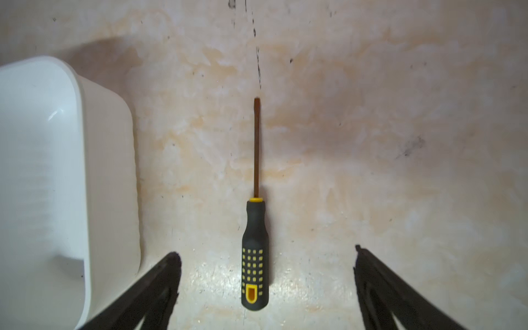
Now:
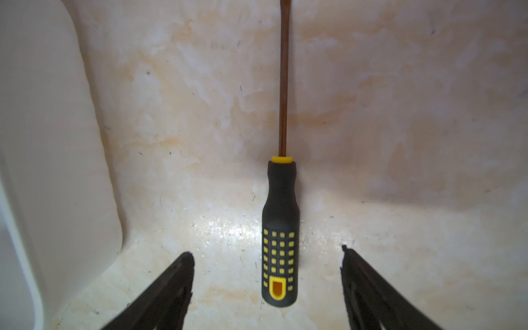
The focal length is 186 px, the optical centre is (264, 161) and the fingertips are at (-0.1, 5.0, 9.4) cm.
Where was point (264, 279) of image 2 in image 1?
[243, 287]
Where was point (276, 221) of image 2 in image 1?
[250, 241]
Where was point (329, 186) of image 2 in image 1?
[289, 218]
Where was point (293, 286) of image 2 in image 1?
[263, 292]
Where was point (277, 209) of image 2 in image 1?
[252, 233]
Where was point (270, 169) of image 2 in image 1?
[248, 206]
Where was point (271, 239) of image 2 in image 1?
[247, 255]
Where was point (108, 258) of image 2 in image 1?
[129, 277]
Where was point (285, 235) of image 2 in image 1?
[256, 251]
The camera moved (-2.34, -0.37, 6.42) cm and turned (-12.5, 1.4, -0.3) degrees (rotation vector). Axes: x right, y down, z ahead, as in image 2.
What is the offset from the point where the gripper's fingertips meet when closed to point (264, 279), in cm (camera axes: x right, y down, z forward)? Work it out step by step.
Same point in image 1: (243, 287)
Lens distortion: small
Without the rotation = (243, 287) rotated by (12.5, -1.4, 0.3) degrees = (240, 235)
Disparity in y = 235 - 279 = -44 px
Pixels from centre = 235 - 161 = 74 px
Depth = (focal length × move down - pixels from centre × move ahead) / disparity = (186 × (-0.37) - 74 × 6.42) / (-44) = (-68.82 - 475.08) / (-44) = -543.9 / (-44) = 12.4 cm
Right of the camera ≈ 0.0 cm
Down from the camera ≈ 7.4 cm
Offset = (right, down, depth) - fingertips = (0.0, 7.4, 12.4) - (-0.1, 5.0, 9.4) = (0.1, 2.4, 3.0) cm
Is that point where the fingertips would close? no
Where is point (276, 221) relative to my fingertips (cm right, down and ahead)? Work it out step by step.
Same point in image 1: (250, 241)
Lens distortion: small
Without the rotation = (250, 241) rotated by (12.5, -1.4, 0.3) degrees = (246, 196)
Disparity in x = 246 - 276 = -30 px
Pixels from centre = 246 - 264 = -18 px
Depth = (focal length × move right - pixels from centre × move ahead) / disparity = (186 × (-2.34) - (-18) × 6.42) / (-30) = (-435.24 - (-115.56)) / (-30) = -319.68 / (-30) = 10.7 cm
Right of the camera ≈ 0.7 cm
Down from the camera ≈ 3.2 cm
Offset = (right, down, depth) - fingertips = (0.7, 3.2, 10.7) - (-0.1, 5.0, 9.4) = (0.8, -1.8, 1.3) cm
Is that point where the fingertips would close? no
